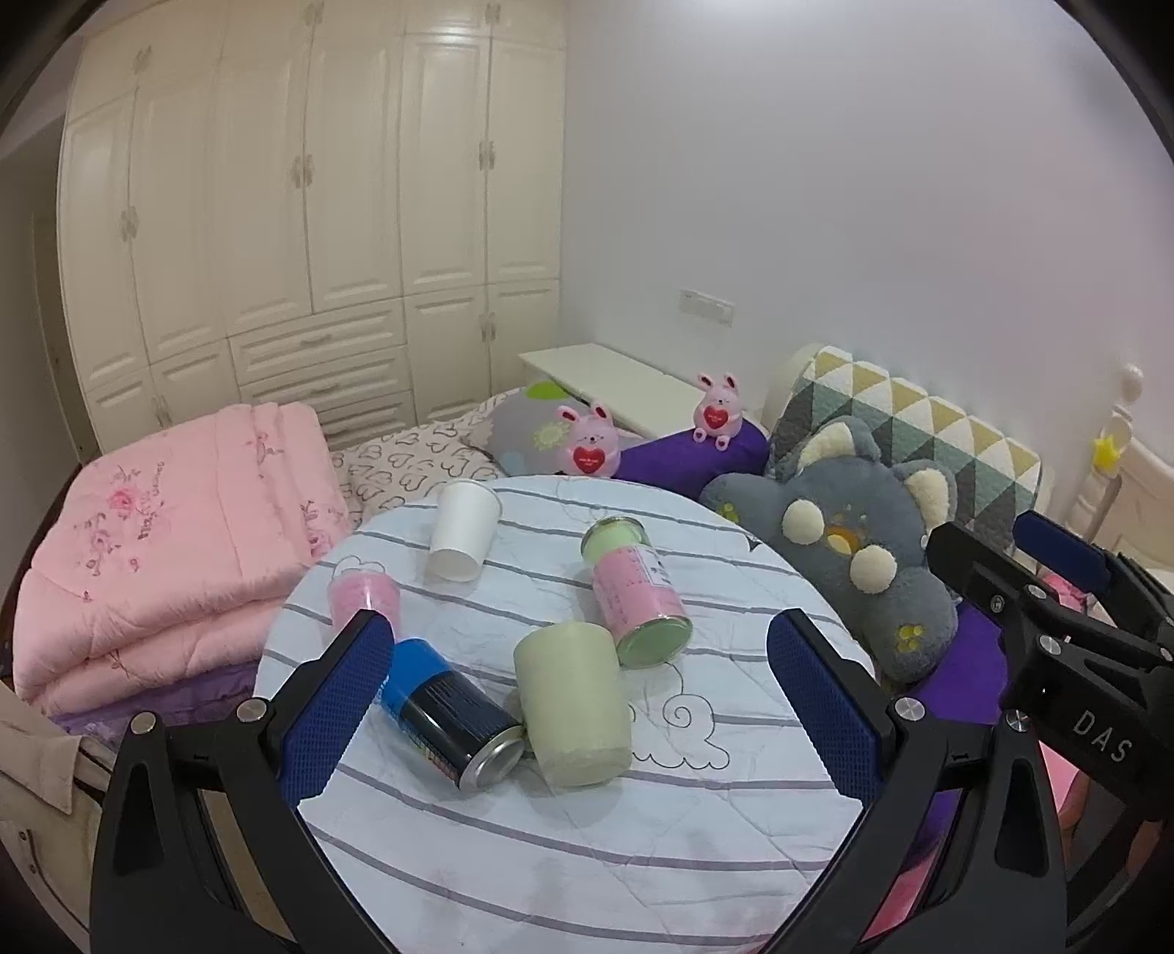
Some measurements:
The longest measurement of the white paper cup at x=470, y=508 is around 0.10 meters.
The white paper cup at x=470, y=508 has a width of 0.06 meters.
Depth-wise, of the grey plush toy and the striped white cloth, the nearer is the striped white cloth.
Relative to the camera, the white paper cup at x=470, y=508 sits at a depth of 0.44 meters.
